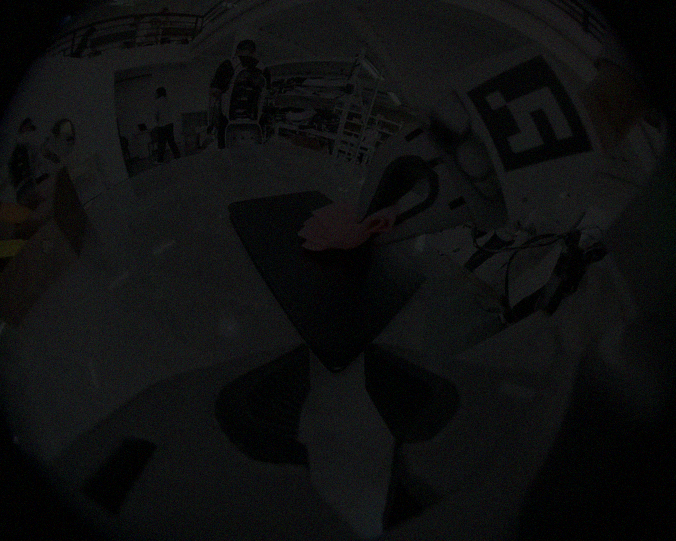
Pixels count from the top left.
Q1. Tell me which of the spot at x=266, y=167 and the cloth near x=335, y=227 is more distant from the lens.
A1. That would be the spot at x=266, y=167.

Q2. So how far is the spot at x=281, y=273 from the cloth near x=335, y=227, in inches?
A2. It's about 2.6 inches.

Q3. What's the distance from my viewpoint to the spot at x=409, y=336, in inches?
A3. The camera is 5.1 inches from the spot at x=409, y=336.

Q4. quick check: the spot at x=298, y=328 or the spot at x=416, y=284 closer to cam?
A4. The spot at x=298, y=328 sits closer.

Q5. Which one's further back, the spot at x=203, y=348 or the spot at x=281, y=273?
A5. The spot at x=281, y=273 is further away.

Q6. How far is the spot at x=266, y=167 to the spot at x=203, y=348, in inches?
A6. About 15.1 inches.

